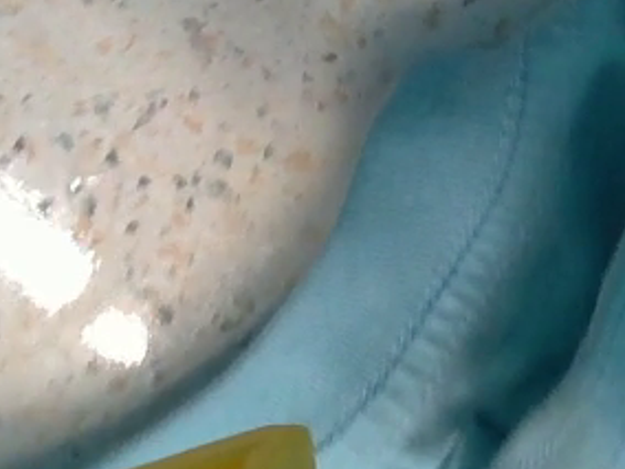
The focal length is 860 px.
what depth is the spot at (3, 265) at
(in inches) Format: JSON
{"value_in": 5.7}

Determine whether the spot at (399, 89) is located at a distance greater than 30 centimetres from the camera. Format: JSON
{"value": false}

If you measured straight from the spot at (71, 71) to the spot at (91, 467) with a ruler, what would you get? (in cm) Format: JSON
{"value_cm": 6.6}

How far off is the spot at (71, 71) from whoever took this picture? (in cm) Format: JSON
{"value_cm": 13.5}

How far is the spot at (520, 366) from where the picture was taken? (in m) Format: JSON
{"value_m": 0.133}

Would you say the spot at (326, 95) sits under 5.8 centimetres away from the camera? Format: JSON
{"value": false}

